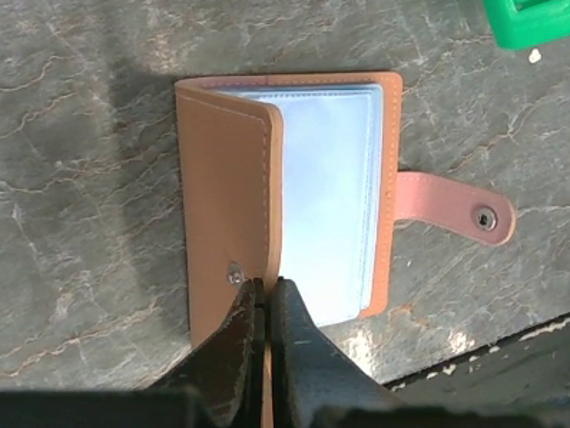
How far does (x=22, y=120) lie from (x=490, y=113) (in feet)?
0.636

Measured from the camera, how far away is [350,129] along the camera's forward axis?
0.698 feet

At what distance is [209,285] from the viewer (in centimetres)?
18.4

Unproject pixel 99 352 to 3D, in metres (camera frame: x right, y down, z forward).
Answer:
(-0.068, 0.051, 0.202)

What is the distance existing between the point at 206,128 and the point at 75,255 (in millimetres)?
66

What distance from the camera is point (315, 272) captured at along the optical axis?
0.740 feet

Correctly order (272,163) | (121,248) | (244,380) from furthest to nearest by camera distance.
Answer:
(121,248)
(272,163)
(244,380)

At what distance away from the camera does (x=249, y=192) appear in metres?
0.143

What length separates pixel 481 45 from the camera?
0.241 m

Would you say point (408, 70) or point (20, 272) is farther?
point (408, 70)

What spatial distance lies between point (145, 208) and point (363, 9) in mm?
109

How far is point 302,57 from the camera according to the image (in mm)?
205

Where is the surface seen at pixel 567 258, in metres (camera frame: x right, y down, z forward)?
(0.159, 0.025, 0.316)

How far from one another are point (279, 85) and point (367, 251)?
0.078m

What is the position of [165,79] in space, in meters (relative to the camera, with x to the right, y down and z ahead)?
(-0.039, -0.044, 0.185)

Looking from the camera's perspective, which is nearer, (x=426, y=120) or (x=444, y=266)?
(x=426, y=120)

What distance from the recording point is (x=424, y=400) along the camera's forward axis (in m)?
0.294

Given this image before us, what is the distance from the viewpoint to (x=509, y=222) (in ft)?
0.701

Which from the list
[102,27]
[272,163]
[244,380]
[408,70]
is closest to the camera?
[244,380]

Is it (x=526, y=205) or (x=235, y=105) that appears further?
(x=526, y=205)

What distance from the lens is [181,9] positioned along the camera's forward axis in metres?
0.180

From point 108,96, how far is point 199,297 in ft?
0.243

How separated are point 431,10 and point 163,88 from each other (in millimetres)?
113
